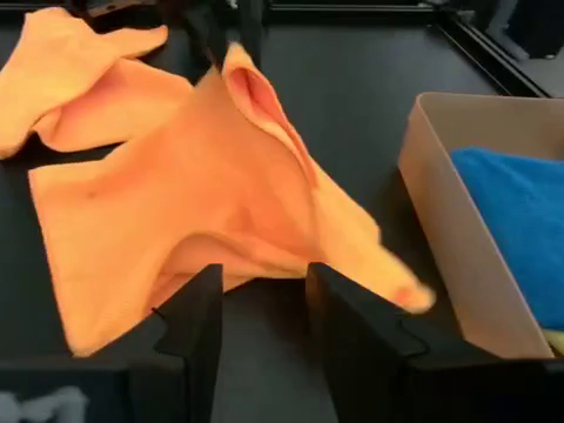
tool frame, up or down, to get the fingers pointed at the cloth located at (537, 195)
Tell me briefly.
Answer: Go down.
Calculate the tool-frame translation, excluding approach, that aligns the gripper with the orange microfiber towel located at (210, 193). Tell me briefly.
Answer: Move 0.023 m to the left and 0.032 m down.
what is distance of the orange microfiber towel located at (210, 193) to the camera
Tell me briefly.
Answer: I'd estimate 0.291 m.
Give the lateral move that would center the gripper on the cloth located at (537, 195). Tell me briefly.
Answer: It's 0.230 m to the right.
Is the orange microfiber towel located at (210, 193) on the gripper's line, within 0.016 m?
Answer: No
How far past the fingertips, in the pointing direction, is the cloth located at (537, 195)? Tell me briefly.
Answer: Around 0.182 m forward.
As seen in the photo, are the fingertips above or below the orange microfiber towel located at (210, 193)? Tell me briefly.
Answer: The fingertips appear below the orange microfiber towel located at (210, 193) in the photo.
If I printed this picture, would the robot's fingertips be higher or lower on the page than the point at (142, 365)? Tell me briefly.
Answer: In the picture, the robot's fingertips appear higher than the point at (142, 365).
